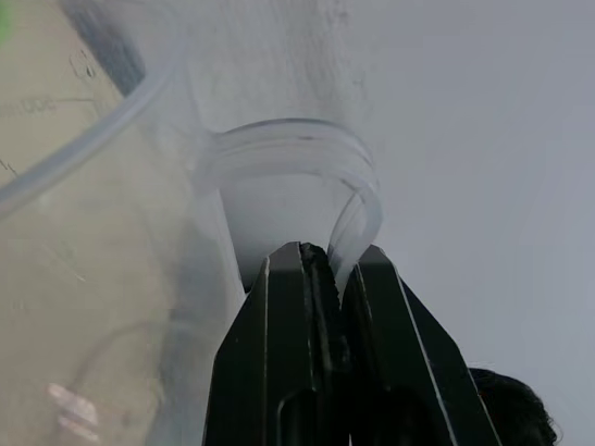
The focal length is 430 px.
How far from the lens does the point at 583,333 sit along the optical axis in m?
0.859

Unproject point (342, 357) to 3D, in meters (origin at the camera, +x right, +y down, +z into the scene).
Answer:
(0.007, 0.020, 0.064)

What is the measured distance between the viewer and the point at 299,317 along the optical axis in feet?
0.211

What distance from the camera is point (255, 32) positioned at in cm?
60.7

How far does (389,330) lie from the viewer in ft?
0.207

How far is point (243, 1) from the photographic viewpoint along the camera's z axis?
22.99 inches

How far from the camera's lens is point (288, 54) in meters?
0.622

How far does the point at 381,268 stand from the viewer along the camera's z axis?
0.243 feet

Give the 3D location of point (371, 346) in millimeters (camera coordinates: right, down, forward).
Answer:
(11, 18, 62)

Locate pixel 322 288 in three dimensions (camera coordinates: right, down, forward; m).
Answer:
(0.004, 0.011, 0.072)

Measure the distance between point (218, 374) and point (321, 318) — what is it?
18mm

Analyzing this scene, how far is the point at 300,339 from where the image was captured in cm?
6.1

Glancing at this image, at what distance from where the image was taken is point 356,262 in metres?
0.075
